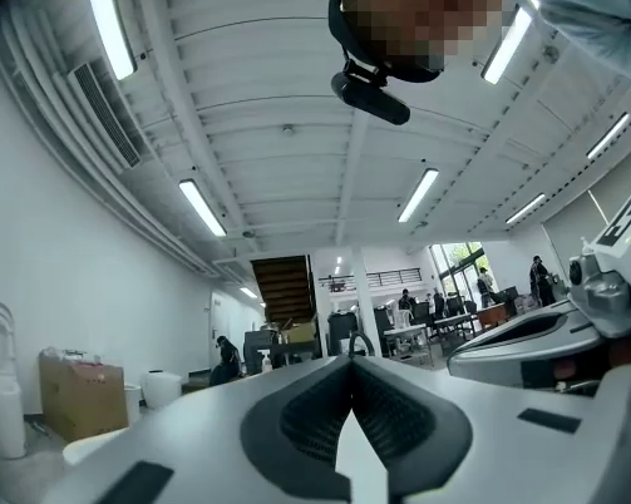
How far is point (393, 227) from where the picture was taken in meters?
3.83

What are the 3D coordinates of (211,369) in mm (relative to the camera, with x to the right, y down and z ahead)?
(-2481, 2629, 3759)

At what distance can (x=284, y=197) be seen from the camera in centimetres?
286.4

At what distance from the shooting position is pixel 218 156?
209.2cm

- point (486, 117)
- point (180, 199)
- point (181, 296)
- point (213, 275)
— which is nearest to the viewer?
point (486, 117)

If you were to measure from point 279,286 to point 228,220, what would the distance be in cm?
218.6

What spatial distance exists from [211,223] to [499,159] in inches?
178.93

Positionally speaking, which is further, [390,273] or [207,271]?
[390,273]

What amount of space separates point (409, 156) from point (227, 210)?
2650mm

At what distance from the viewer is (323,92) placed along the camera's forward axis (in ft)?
5.02

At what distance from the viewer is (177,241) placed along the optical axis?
2.92 metres

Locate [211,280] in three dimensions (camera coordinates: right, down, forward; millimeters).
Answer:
(-2717, 703, 4722)

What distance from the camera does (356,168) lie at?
2224 mm

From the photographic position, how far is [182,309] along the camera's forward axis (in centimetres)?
338.2

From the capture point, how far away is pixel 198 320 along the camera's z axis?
3.84 metres

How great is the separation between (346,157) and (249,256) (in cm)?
275.6

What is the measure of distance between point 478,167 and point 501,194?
1.60 m

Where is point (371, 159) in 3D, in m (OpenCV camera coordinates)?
(0.705, -1.221, 2.278)

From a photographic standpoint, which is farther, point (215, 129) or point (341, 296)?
point (341, 296)

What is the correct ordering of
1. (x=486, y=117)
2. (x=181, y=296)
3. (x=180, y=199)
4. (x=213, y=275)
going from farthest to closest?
(x=213, y=275), (x=181, y=296), (x=180, y=199), (x=486, y=117)

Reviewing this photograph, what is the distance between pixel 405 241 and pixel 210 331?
5.11m

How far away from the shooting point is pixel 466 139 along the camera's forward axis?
6.015 feet

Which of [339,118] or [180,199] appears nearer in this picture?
[339,118]
